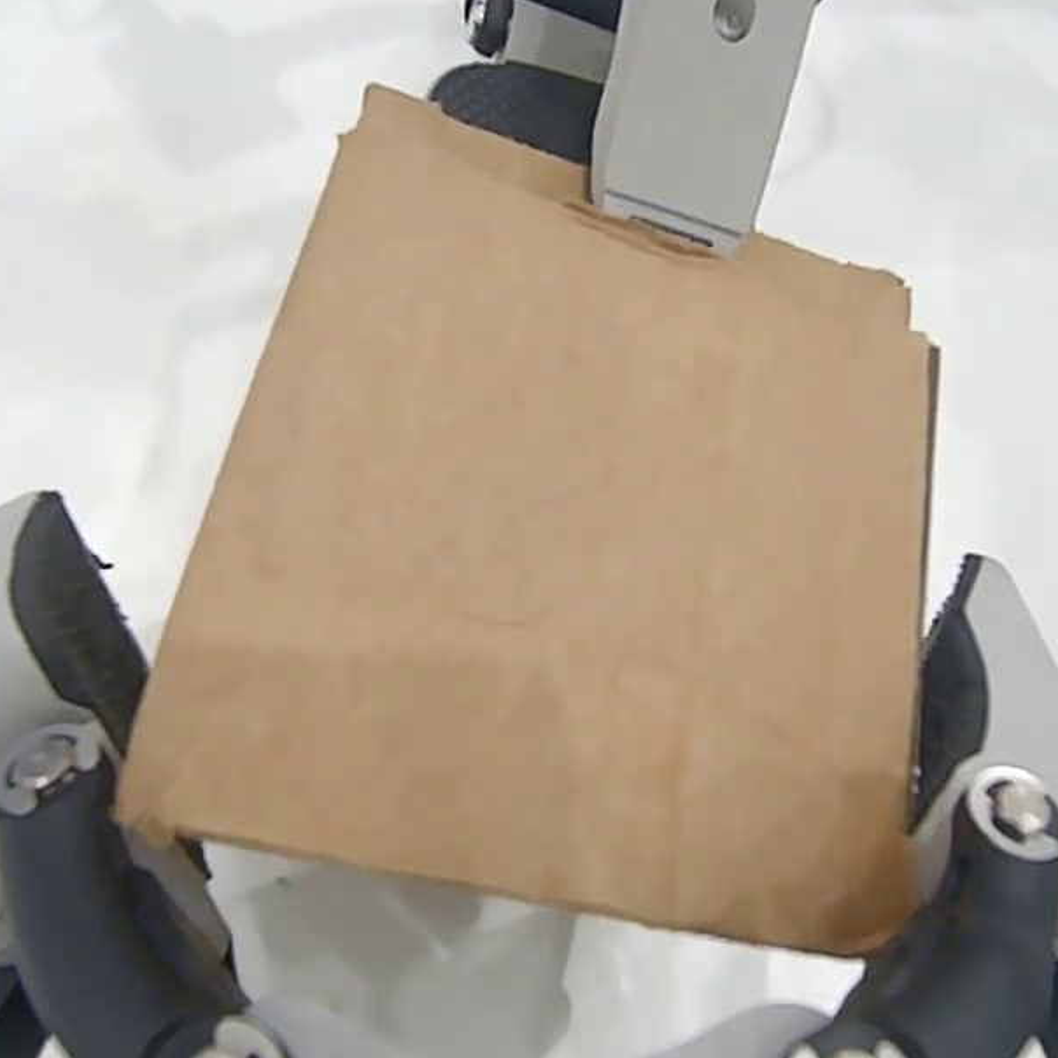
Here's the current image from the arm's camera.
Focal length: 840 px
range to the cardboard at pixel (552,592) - 9.0 centimetres
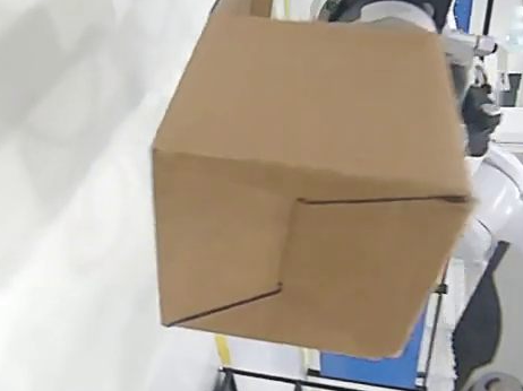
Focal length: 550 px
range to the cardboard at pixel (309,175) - 13.3 centimetres
